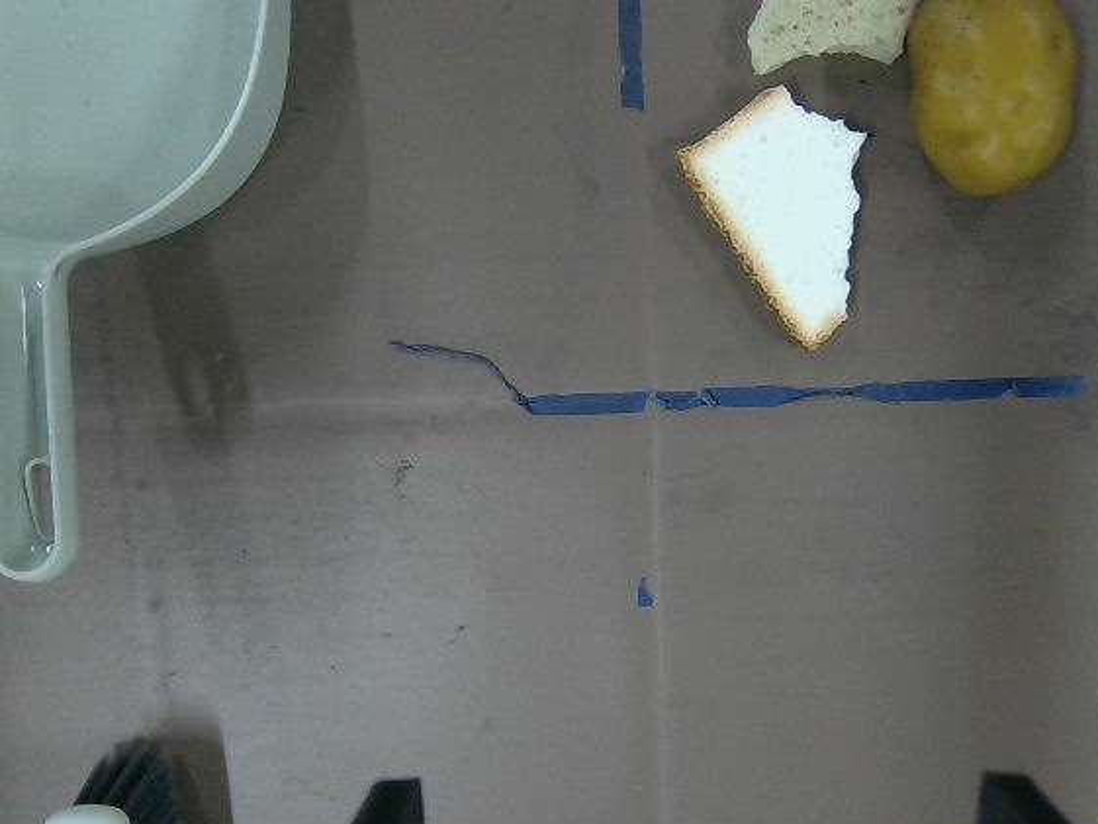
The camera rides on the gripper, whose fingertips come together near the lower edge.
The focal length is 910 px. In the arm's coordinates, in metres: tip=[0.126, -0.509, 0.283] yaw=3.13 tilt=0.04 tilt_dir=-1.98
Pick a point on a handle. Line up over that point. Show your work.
Handle: pixel (36, 396)
Going straight down, the gripper lands at: (648, 543)
Error right in the picture: about -0.245 m
Error up in the picture: about 0.078 m
Picture right, in the arm's axes = (cos(yaw), sin(yaw)) = (cos(3.13), sin(3.13)) = (-1.000, 0.012)
Picture up, in the arm's axes = (-sin(yaw), cos(yaw)) = (-0.012, -1.000)
Move = error right * picture right + error up * picture up = -0.245 * (-1.000, 0.012) + 0.078 * (-0.012, -1.000) = (0.244, -0.081) m
Target = tip + move = (0.126, -0.509) + (0.244, -0.081) = (0.370, -0.590) m
Distance to move = sqrt(0.244^2 + (-0.081)^2) = 0.257 m
Lined up before the move (within 0.02 m)? 0.257 >= 0.02, so no
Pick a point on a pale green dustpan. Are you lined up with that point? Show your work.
Pale green dustpan: pixel (137, 102)
Going straight down, the gripper lands at: (648, 543)
Error right in the picture: about -0.228 m
Error up in the picture: about 0.211 m
Picture right, in the arm's axes = (cos(yaw), sin(yaw)) = (cos(3.13), sin(3.13)) = (-1.000, 0.012)
Picture up, in the arm's axes = (-sin(yaw), cos(yaw)) = (-0.012, -1.000)
Move = error right * picture right + error up * picture up = -0.228 * (-1.000, 0.012) + 0.211 * (-0.012, -1.000) = (0.225, -0.214) m
Target = tip + move = (0.126, -0.509) + (0.225, -0.214) = (0.351, -0.723) m
Distance to move = sqrt(0.225^2 + (-0.214)^2) = 0.311 m
Lined up (within 0.02 m)? 0.311 >= 0.02, so no
